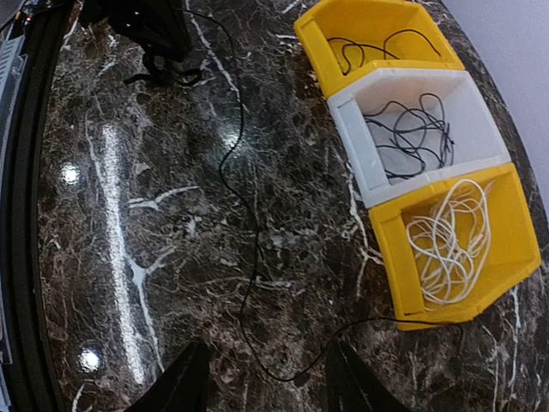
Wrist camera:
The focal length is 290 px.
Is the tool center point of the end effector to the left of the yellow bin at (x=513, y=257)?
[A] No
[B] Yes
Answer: [B] Yes
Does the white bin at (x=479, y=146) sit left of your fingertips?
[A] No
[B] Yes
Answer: [A] No
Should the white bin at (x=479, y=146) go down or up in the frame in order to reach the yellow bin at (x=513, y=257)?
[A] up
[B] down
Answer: [B] down
